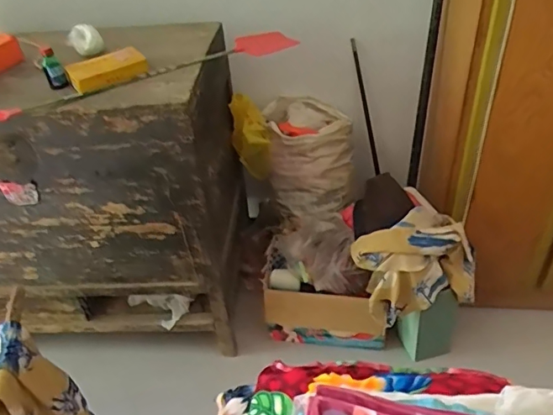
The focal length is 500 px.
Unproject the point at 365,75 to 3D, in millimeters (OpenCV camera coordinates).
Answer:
(337, -503, 1898)

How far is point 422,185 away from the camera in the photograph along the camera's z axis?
67.89 inches

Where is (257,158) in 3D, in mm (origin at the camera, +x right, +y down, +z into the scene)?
(-63, -164, 1668)

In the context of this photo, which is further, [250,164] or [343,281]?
[250,164]

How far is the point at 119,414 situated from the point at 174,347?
35.4 cm

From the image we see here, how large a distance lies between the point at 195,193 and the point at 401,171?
1.16 m

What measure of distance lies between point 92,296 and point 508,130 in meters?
1.33

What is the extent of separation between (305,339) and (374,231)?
0.51 m

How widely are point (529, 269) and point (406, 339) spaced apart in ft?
1.53

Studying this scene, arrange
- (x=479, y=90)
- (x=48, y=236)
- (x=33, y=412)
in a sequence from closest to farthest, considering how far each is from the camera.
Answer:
(x=33, y=412) → (x=479, y=90) → (x=48, y=236)

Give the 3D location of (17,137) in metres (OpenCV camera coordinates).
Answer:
(-0.644, -0.174, 1.241)

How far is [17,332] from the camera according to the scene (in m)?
1.07

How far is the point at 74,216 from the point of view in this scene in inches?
54.97

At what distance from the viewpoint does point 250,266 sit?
194.3 centimetres

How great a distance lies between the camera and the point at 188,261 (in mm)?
1475

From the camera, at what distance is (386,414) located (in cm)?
79.2

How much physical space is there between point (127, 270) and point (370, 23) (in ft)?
3.80

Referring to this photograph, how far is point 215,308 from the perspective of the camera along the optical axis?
1.53 meters

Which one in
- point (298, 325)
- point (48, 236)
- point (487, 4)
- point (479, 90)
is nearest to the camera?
point (487, 4)

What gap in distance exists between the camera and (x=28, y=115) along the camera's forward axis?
1190mm

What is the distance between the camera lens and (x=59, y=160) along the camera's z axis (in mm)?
1282

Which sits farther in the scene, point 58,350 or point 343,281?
point 58,350

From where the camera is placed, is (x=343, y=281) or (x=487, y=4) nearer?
(x=487, y=4)
